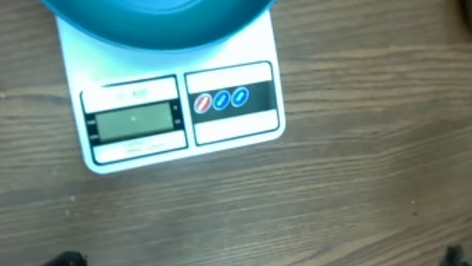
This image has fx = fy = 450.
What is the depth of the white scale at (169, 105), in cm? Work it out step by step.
Actual size ≈ 15.2 cm
Edges: (71, 99), (278, 60)
Apparent size = √((278 - 71)² + (99 - 60)²) = 211 px
Distance from the camera = focal length × actual size / apparent size = 450 × 15.2 / 211 = 32.4 cm
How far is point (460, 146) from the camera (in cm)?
42.0
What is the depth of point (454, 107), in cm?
41.8
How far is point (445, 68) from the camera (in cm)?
41.5
